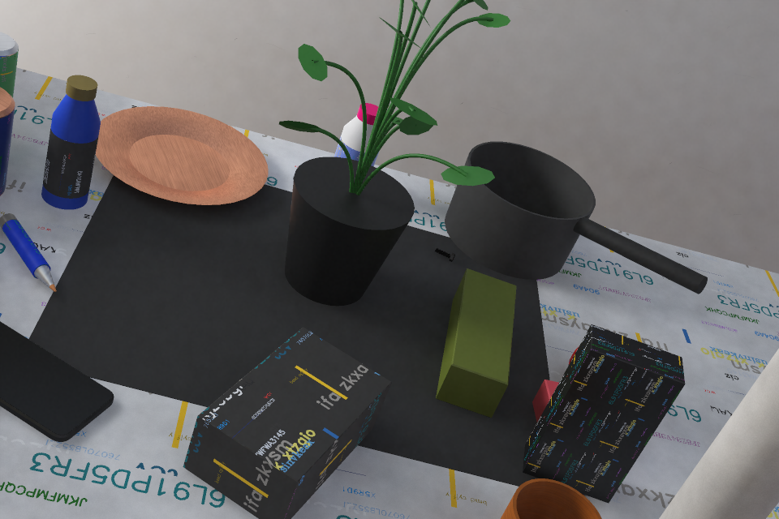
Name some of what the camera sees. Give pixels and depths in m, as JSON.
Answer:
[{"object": "plate", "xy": [181, 156], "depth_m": 1.259}, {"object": "box", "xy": [286, 426], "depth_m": 0.866}]

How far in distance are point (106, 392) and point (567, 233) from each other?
1.959 ft

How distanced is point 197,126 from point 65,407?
520mm

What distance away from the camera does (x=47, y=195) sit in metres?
1.108

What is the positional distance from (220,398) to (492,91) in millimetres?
879

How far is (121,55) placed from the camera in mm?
1567

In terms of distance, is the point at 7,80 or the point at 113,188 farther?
the point at 113,188

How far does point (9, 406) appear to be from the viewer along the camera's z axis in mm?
868

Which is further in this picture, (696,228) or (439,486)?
(696,228)

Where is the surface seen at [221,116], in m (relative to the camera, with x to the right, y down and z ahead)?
(-0.264, -0.225, 1.627)

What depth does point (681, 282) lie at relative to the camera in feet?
3.851

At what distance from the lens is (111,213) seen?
1132mm

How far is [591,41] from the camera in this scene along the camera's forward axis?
5.106 feet

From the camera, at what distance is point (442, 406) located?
41.17 inches

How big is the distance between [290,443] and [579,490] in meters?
0.315

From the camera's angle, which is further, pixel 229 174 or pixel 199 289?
pixel 229 174

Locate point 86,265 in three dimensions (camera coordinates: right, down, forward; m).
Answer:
(-0.307, 0.006, 1.051)

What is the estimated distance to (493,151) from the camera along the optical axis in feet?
4.431
